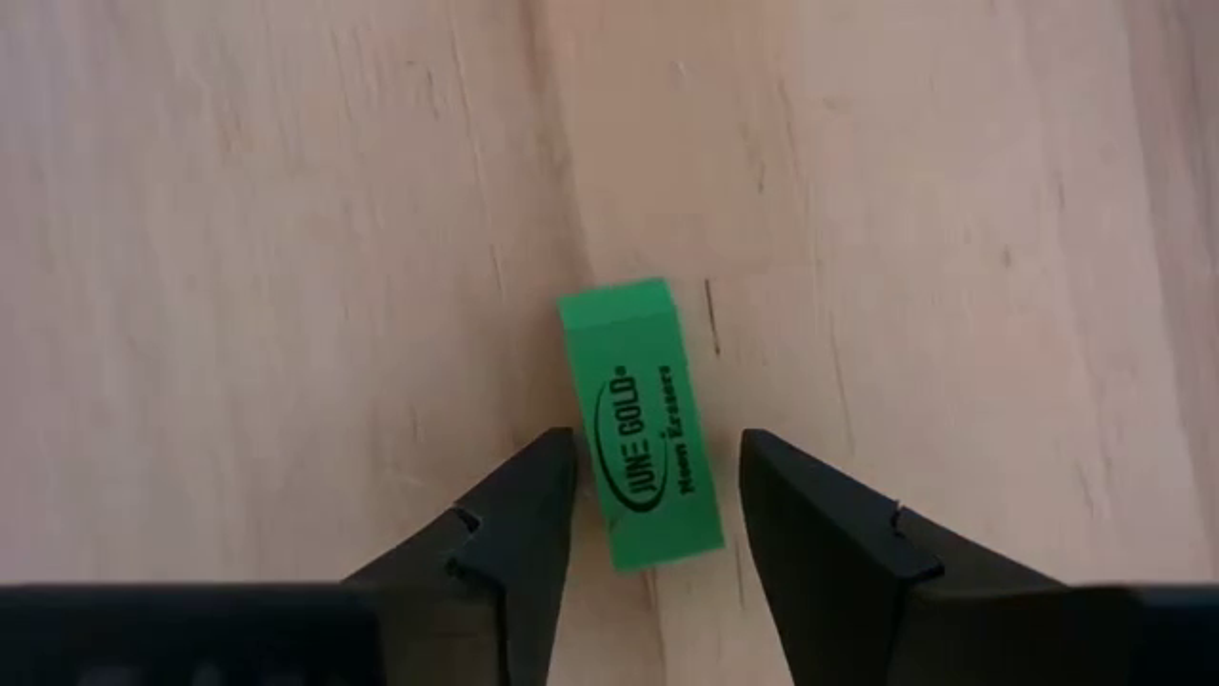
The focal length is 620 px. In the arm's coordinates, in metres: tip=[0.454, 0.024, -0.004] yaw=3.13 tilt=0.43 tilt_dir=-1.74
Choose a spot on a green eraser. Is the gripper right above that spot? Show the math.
Green eraser: at (619, 317)
Where the gripper would land: (667, 453)
Error right in the image: about -0.009 m
Error up in the image: about 0.023 m
Image right, in the arm's axes = (cos(yaw), sin(yaw)) = (cos(3.13), sin(3.13)) = (-1.000, 0.012)
Image up, in the arm's axes = (-sin(yaw), cos(yaw)) = (-0.012, -1.000)
Move = error right * image right + error up * image up = -0.009 * (-1.000, 0.012) + 0.023 * (-0.012, -1.000) = (0.009, -0.023) m
Goal = tip + move = (0.454, 0.024) + (0.009, -0.023) = (0.463, 0.001) m
Distance to move = sqrt(0.009^2 + (-0.023)^2) = 0.025 m
Lined up (within 0.02 m)? 0.025 >= 0.02, so no
